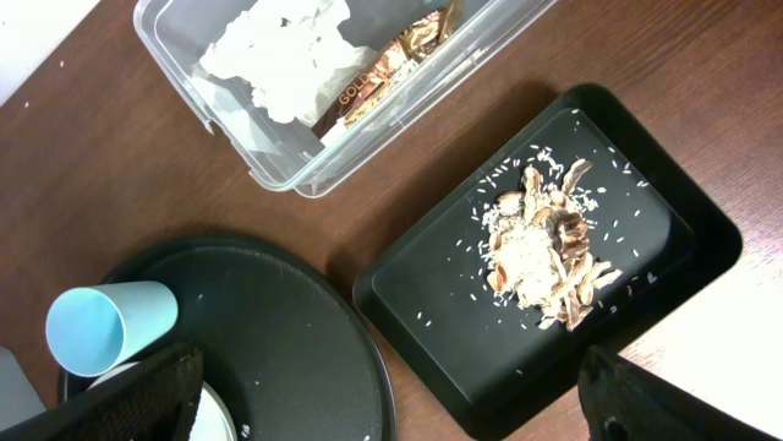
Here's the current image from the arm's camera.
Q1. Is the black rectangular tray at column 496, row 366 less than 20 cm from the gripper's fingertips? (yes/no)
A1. no

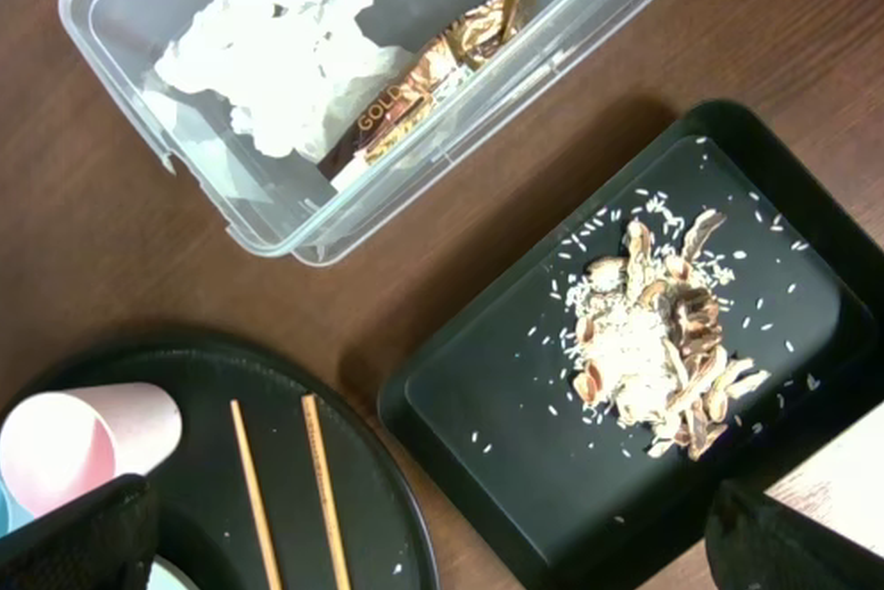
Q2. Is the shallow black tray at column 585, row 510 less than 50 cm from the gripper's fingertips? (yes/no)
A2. yes

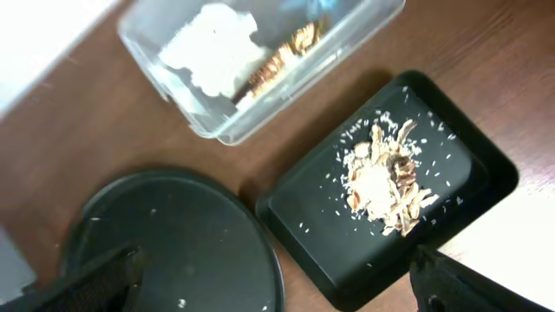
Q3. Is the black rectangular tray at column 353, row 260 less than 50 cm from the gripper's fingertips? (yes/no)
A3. yes

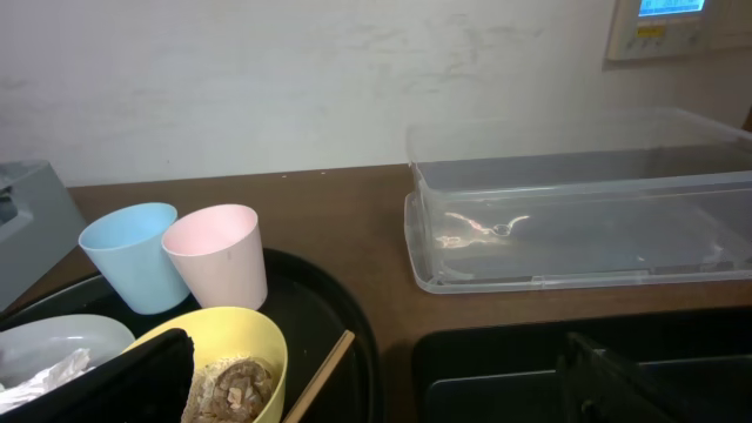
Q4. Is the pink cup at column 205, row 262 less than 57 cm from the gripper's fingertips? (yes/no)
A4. yes

